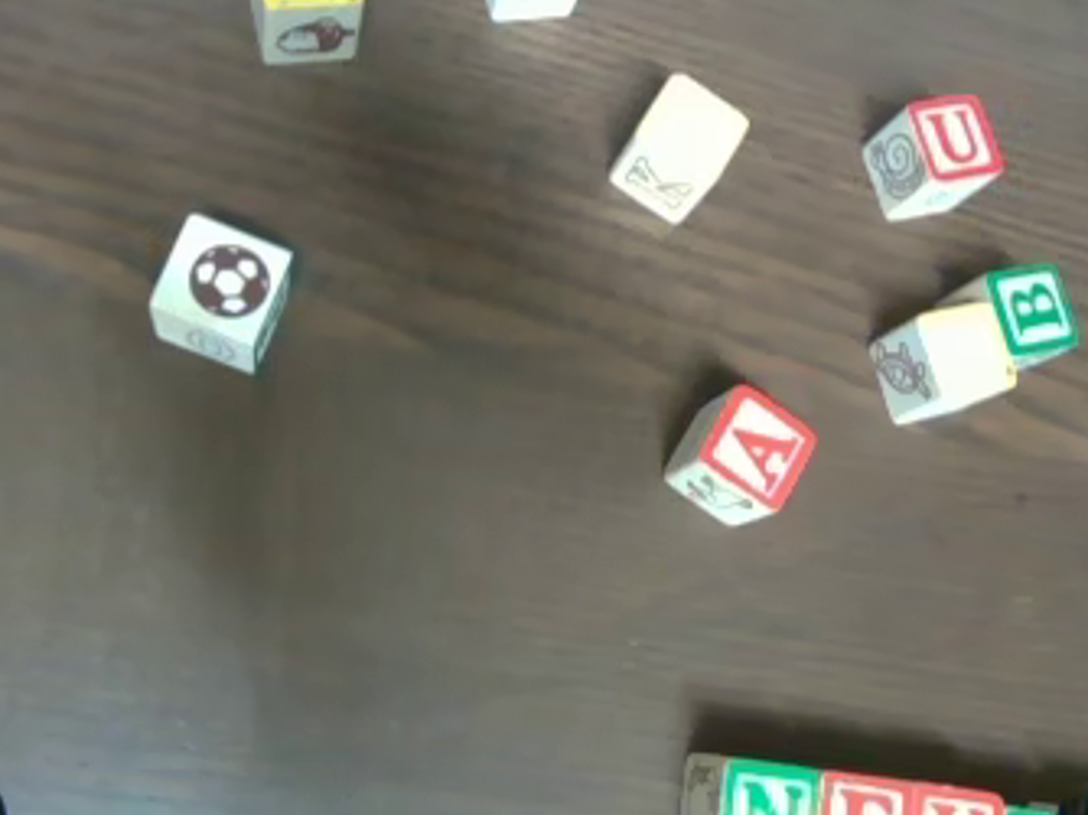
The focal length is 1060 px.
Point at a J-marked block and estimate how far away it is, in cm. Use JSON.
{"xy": [666, 167], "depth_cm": 33.9}
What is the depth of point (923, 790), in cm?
30.9
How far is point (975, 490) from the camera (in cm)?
36.9
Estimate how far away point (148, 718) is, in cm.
29.2
